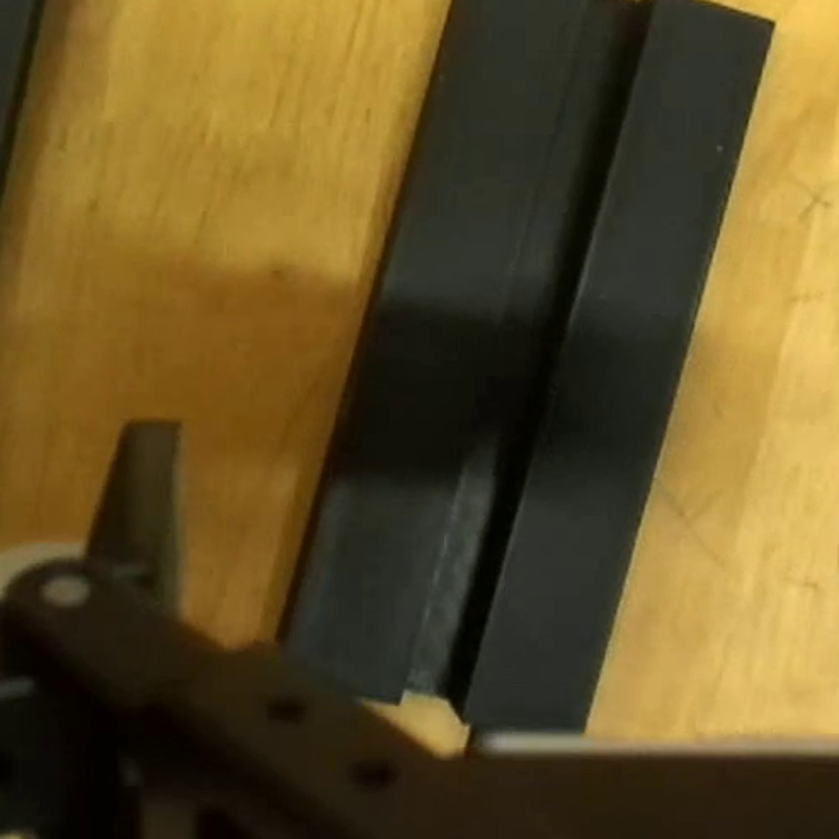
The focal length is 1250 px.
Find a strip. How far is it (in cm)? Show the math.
Pixel: (557, 570)
Edges: (557, 354), (677, 387)
Size in pixels = √((677 - 557)² + (387 - 354)²) = 124 px
Real size ≈ 2.6 cm
Depth = focal length · real size / size in pixels = 1250 · 2.6 / 124 = 26.2 cm
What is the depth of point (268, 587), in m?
0.259
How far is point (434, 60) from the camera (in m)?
0.261
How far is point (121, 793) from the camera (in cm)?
10.5
